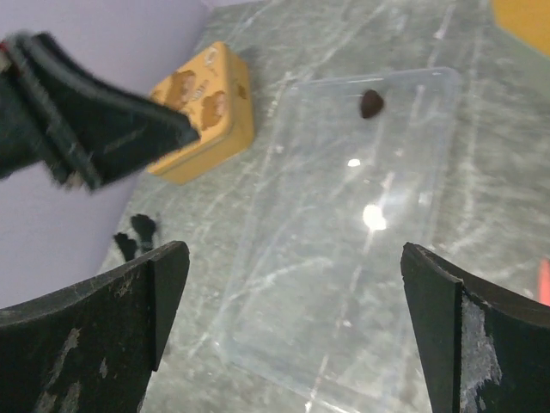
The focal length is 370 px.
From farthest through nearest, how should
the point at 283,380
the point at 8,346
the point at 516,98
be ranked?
the point at 283,380, the point at 516,98, the point at 8,346

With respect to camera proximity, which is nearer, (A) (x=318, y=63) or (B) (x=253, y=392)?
(B) (x=253, y=392)

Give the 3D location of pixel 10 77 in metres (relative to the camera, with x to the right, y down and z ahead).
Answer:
(-0.155, -0.076, 0.232)

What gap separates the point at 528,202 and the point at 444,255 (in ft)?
0.295

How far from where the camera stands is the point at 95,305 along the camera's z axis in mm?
90

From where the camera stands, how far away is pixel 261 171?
0.545 metres

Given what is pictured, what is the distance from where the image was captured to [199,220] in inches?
23.53

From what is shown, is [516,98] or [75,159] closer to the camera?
[75,159]

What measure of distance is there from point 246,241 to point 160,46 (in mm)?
457

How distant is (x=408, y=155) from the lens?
412 mm

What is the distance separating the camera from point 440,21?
0.437 meters

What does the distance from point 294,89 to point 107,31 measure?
36.5cm

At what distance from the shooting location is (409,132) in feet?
1.377

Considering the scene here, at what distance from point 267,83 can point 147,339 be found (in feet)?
1.757

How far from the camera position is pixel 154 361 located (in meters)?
0.122

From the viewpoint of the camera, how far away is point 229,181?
581mm

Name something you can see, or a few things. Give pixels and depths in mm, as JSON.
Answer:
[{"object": "chocolate", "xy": [370, 103], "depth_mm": 444}]

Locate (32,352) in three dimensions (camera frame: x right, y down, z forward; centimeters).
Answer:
(-4.3, 2.6, 7.1)
